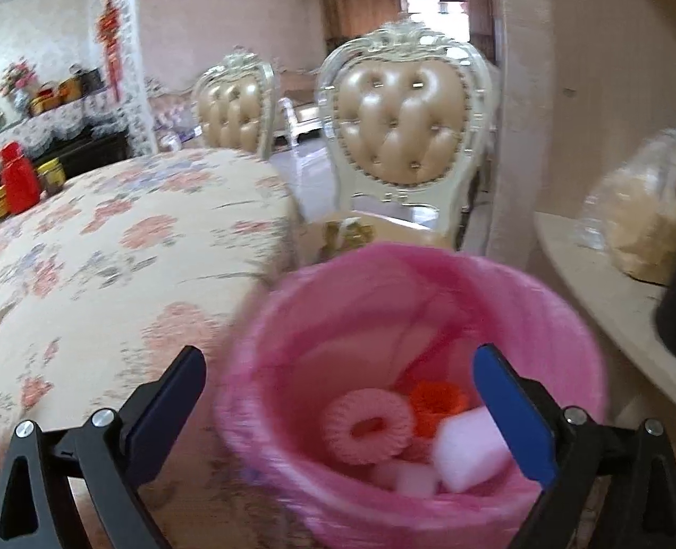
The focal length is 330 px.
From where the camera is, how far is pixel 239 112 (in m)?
1.204

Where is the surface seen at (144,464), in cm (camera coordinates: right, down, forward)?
(-4.9, 4.9, 6.2)

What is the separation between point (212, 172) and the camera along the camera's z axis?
61.0cm

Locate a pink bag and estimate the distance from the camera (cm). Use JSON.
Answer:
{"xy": [410, 376], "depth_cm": 34.2}

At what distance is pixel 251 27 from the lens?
3.512 m

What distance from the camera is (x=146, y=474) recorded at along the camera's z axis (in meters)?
0.061

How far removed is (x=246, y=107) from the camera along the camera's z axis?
1.185 metres

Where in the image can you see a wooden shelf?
[622, 332]

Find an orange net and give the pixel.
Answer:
(438,399)

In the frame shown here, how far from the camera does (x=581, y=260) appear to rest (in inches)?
8.97

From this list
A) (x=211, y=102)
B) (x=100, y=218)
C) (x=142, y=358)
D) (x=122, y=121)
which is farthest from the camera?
(x=122, y=121)

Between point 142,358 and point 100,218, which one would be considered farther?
point 100,218

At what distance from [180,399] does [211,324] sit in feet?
0.530

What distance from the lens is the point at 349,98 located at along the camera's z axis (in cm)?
87.3

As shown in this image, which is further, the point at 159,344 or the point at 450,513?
the point at 159,344

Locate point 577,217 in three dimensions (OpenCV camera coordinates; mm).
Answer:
(258, -57, 279)

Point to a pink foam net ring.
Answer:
[370,425]

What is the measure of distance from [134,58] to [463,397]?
9.310ft

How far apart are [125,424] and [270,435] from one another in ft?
0.303

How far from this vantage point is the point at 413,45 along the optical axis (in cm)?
74.7

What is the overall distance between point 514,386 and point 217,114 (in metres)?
1.505
